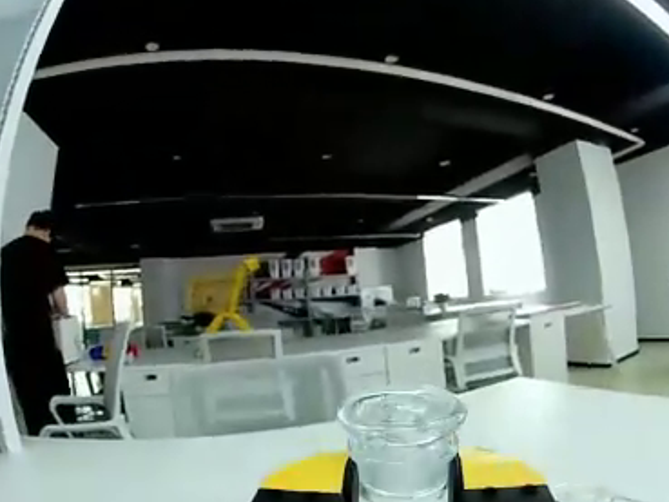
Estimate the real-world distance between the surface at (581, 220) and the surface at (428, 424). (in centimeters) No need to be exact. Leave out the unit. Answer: 438
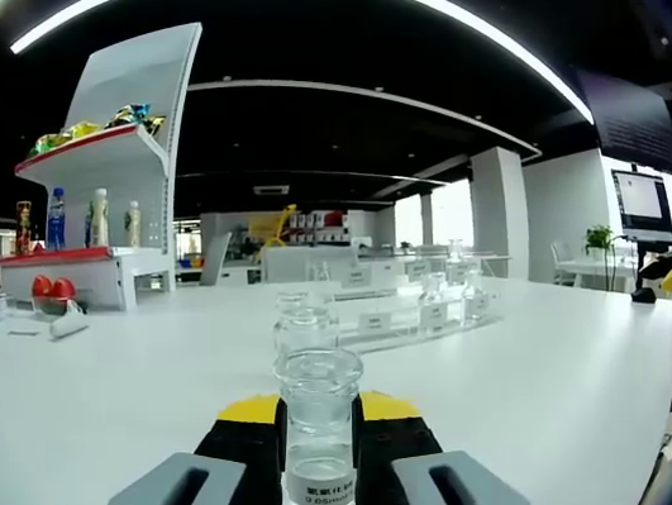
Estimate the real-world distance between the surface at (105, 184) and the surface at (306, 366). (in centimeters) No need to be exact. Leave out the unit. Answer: 112
